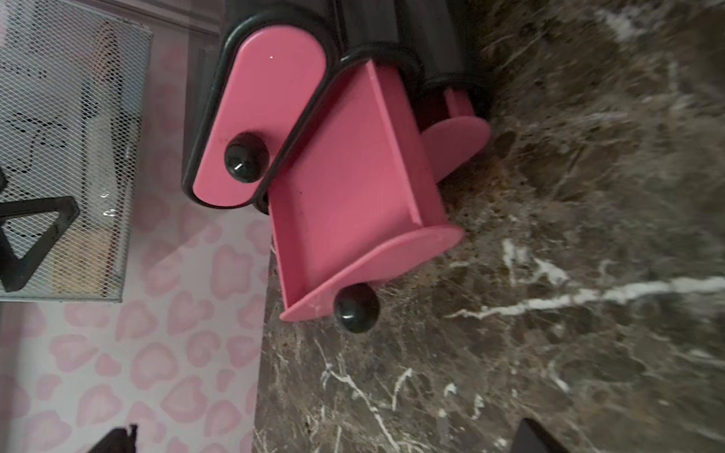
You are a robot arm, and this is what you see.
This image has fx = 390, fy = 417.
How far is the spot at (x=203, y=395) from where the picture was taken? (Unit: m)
0.630 m
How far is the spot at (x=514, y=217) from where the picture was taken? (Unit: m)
0.266 m
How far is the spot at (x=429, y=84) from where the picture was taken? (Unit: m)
0.254 m
